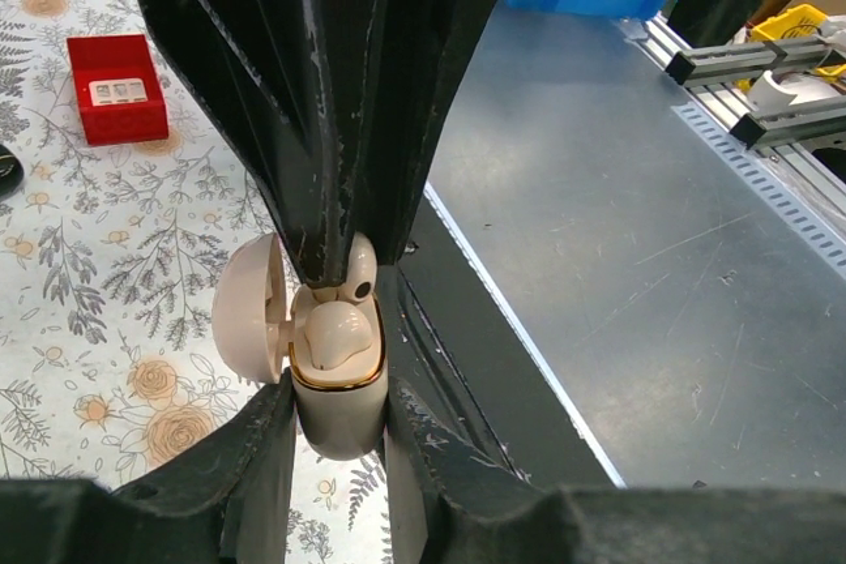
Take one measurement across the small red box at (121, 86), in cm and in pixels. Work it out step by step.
Actual size ≈ 6.5 cm
Endpoints: (77, 95), (156, 80)
Size in the image = √((156 − 77)² + (95 − 80)²) = 80 px
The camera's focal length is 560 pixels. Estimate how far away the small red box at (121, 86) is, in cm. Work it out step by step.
Distance = focal length × actual size / size in the image = 560 × 6.5 / 80 = 45.5 cm
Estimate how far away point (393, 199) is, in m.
0.139
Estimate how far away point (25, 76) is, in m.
0.478
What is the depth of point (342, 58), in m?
0.102
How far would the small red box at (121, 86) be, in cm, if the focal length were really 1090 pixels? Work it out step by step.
Distance = focal length × actual size / size in the image = 1090 × 6.5 / 80 = 88.6 cm
